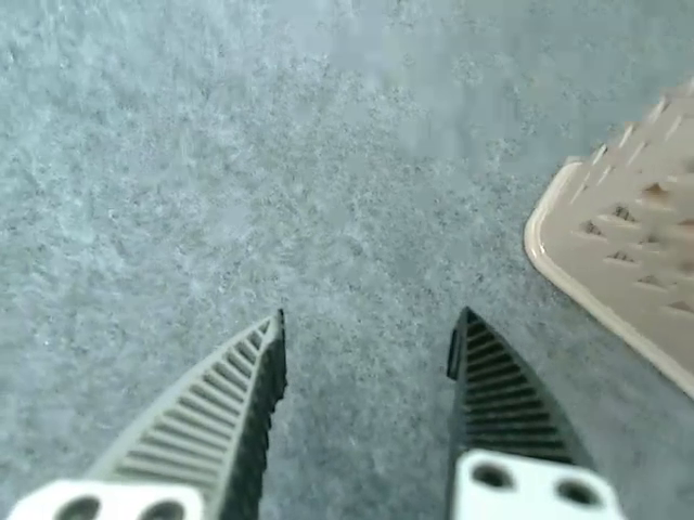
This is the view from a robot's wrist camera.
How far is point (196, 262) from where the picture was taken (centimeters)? approximately 18.0 centimeters
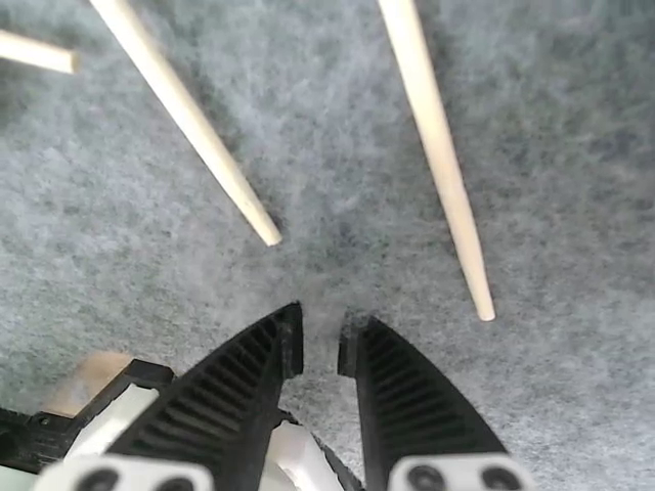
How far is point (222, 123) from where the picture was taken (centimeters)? approximately 10.2 centimeters
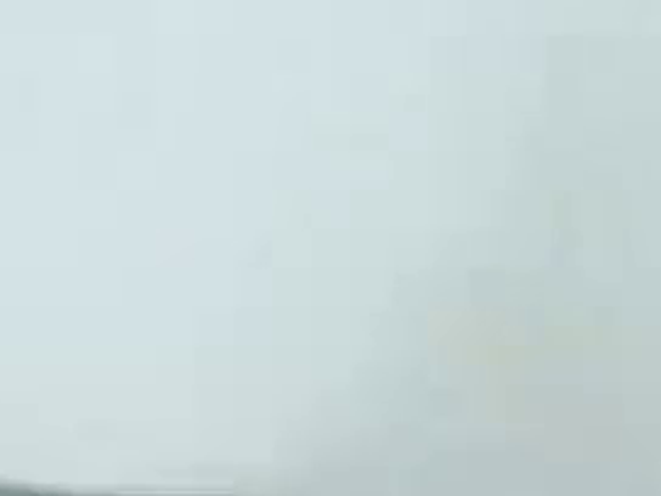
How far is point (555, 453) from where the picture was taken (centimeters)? approximately 42.6 centimeters
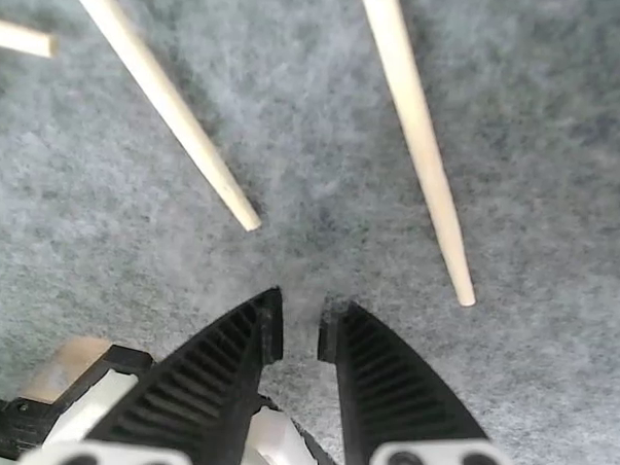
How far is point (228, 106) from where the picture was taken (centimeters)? approximately 10.1 centimeters
